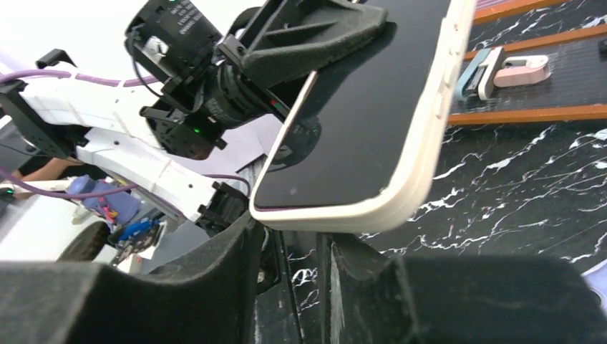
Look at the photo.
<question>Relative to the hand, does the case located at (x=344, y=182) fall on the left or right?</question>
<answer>right</answer>
